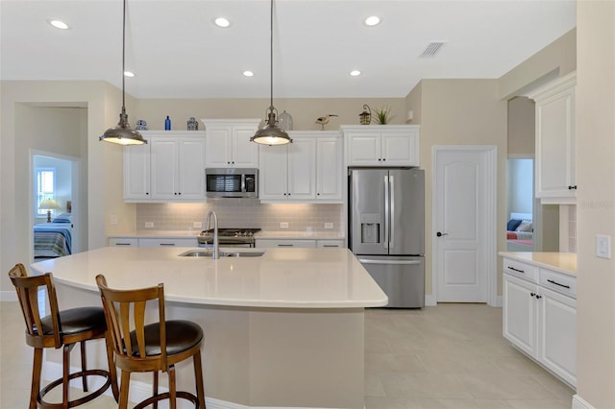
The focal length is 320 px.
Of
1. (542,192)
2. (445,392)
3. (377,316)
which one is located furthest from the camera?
(377,316)

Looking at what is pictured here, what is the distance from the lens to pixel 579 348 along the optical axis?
6.72 ft

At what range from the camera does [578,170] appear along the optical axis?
2.11 metres

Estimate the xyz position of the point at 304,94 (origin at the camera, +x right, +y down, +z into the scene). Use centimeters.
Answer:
(-5, -168, 483)

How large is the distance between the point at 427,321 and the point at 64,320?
11.5 feet

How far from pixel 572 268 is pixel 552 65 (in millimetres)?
2283

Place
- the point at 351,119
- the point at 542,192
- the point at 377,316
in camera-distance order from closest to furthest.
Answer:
the point at 542,192, the point at 377,316, the point at 351,119

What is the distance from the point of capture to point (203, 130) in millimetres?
4996

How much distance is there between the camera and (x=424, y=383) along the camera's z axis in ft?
8.08

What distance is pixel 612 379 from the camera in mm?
1812

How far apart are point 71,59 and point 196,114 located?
168 cm

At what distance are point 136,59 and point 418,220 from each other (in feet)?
13.0

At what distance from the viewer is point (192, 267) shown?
2166mm

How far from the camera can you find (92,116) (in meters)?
4.27

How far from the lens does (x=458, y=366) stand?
2719 millimetres

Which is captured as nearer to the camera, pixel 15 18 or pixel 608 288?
pixel 608 288

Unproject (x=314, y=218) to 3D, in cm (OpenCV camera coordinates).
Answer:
(11, 22, 492)

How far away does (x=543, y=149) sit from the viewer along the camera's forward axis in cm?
286

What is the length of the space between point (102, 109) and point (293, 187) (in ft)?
9.14

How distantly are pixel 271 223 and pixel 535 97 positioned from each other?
3.59m

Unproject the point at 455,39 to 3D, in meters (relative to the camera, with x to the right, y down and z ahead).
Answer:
(1.52, -1.70, 3.25)

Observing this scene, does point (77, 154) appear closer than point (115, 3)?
No

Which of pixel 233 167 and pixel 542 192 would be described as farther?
pixel 233 167
